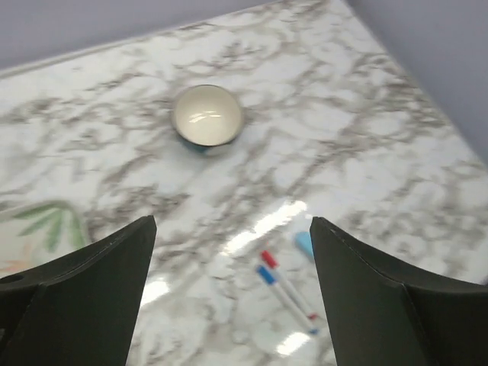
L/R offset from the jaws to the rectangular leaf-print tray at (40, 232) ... left by 284 mm
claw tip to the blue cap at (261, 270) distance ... 324 mm
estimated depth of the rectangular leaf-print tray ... 417 mm
